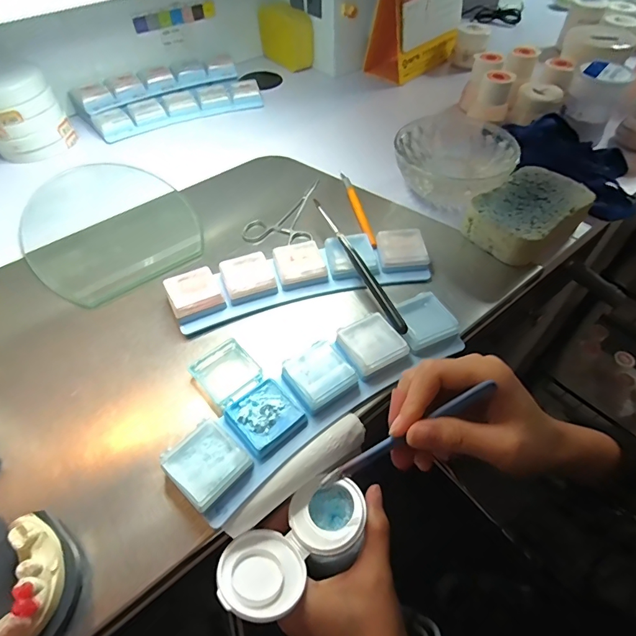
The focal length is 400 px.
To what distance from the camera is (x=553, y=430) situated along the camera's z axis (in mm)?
243

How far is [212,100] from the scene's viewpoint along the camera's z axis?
0.568m

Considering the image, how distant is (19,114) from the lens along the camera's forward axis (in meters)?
0.458

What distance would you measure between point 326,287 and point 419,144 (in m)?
0.210

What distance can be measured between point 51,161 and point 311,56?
0.413 meters

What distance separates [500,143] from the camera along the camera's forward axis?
1.396 ft

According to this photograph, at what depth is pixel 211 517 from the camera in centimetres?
23.7

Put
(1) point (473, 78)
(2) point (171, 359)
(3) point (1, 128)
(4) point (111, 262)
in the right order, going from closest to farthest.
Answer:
(2) point (171, 359) < (4) point (111, 262) < (3) point (1, 128) < (1) point (473, 78)

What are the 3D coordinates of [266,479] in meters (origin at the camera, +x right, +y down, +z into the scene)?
(-0.033, 0.102, 0.255)

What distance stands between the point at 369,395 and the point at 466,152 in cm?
30.7

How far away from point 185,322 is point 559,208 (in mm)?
351

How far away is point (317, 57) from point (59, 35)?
354 millimetres

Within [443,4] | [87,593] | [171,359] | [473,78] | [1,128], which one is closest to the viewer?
[87,593]

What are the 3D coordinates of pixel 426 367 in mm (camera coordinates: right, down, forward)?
(62, 28, 231)

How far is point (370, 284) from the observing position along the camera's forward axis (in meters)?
0.324

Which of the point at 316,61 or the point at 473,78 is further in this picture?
the point at 316,61

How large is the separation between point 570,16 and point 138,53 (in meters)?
0.679

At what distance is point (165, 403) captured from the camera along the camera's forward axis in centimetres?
29.0

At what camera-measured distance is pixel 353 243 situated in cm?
37.7

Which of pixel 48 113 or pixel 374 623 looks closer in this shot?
pixel 374 623

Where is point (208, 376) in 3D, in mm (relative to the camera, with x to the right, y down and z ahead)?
(-81, 44, 299)

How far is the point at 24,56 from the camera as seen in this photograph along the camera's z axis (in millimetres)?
514

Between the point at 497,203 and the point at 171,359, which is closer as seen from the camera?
the point at 171,359
